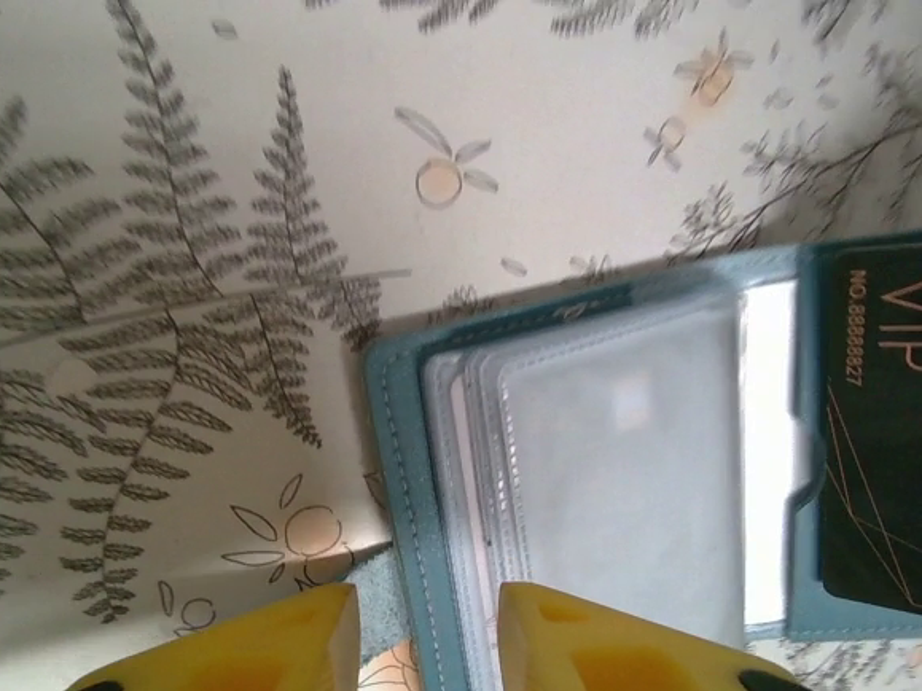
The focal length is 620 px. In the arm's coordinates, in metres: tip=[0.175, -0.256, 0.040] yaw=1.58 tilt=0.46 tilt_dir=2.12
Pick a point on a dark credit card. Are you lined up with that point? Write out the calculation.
Dark credit card: at (870, 500)
Going straight down, the gripper lands at: (370, 532)
Offset right in the picture: about 0.108 m
Offset up in the picture: about -0.003 m
Picture right, in the arm's axes = (cos(yaw), sin(yaw)) = (cos(1.58), sin(1.58)) = (-0.009, 1.000)
Picture up, in the arm's axes = (-sin(yaw), cos(yaw)) = (-1.000, -0.009)
Move = offset right * picture right + offset up * picture up = 0.108 * (-0.009, 1.000) + (-0.003) * (-1.000, -0.009) = (0.002, 0.108) m
Goal = tip + move = (0.175, -0.256) + (0.002, 0.108) = (0.177, -0.148) m
Distance to move = sqrt(0.002^2 + 0.108^2) = 0.108 m
Lined up (within 0.02 m)? 0.108 >= 0.02, so no
